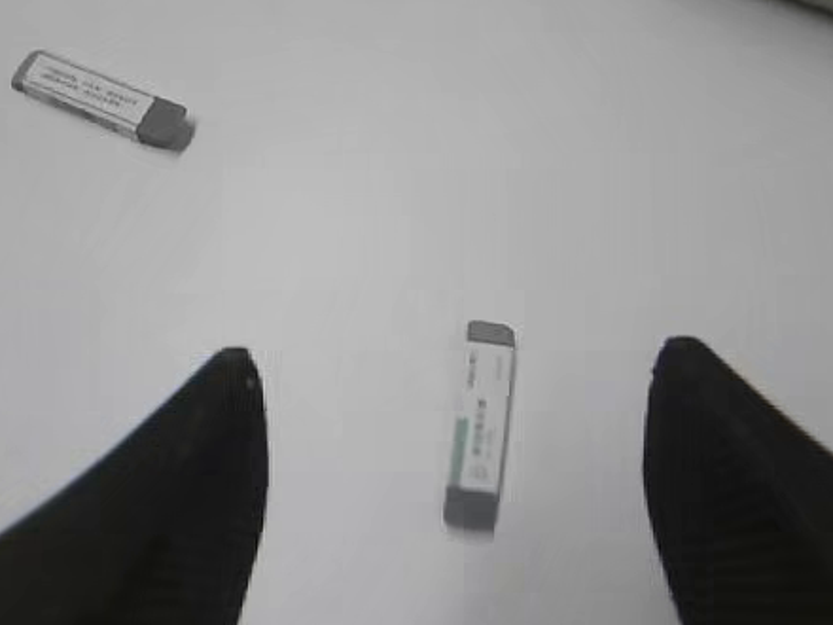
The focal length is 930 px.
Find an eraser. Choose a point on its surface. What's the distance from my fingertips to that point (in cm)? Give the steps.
Where the fingertips would meet: at (458, 419), depth ~ 12.1 cm
Eraser: at (154, 122), depth ~ 31.3 cm
Ahead = object depth - fingertip depth = 31.3 - 12.1 = 19.2 cm
Right of the fingertips ~ -10.4 cm
Down from the fingertips ~ -6.0 cm
Total distance = sqrt(ahead**2 + right**2 + down**2) = sqrt(19.2**2 + (-10.4)**2 + (-6.0)**2) = 22.6 cm
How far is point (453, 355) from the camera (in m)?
0.299
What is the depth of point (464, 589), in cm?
27.3
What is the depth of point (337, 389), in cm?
29.2
